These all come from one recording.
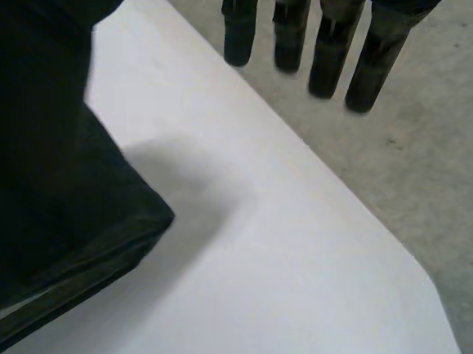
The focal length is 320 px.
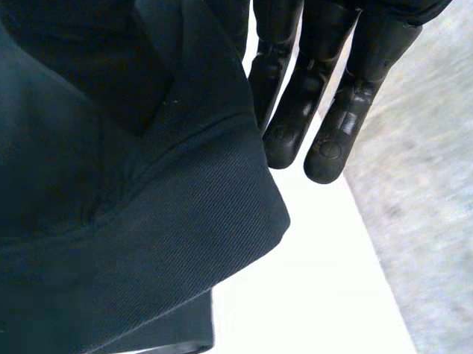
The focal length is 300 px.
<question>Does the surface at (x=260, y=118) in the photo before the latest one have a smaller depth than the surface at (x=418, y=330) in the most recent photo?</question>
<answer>yes</answer>
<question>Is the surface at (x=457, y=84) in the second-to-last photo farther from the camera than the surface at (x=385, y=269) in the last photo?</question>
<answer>no</answer>
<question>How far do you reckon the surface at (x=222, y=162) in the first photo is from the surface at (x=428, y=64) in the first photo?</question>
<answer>0.391 metres</answer>
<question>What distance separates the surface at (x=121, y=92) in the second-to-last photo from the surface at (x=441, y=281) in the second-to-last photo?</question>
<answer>0.631 metres</answer>
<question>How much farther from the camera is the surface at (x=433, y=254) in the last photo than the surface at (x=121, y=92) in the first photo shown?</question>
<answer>0.292 metres</answer>
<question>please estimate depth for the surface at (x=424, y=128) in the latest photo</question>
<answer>0.571 metres</answer>
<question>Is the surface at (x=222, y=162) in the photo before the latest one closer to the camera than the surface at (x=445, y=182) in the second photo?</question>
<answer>yes</answer>
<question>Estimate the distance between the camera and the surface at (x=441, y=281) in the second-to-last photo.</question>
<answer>0.595 metres</answer>
